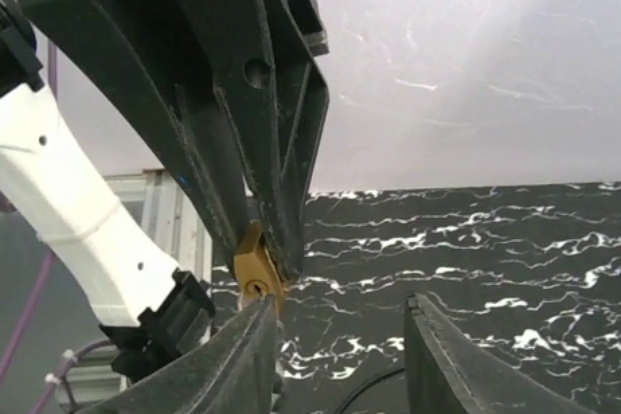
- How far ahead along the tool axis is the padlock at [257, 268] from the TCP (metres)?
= 0.040
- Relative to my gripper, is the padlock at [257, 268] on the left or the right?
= left
